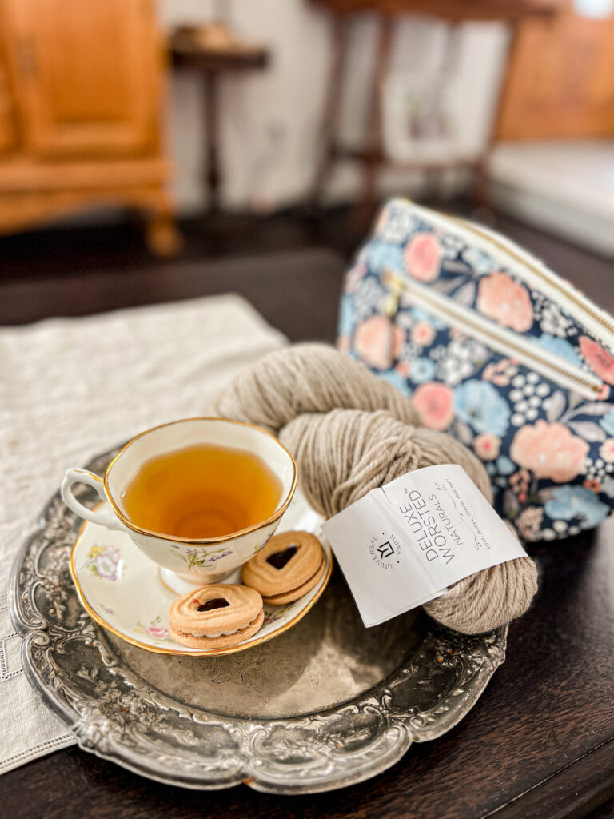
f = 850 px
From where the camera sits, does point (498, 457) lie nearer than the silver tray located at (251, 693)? no
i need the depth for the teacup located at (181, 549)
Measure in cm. approximately 42.9 cm
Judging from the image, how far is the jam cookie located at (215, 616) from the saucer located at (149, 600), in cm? approximately 5.1 cm
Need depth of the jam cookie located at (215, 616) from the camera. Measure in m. approximately 0.433 m
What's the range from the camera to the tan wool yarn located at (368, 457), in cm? approximately 46.8 cm
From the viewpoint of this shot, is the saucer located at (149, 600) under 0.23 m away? no
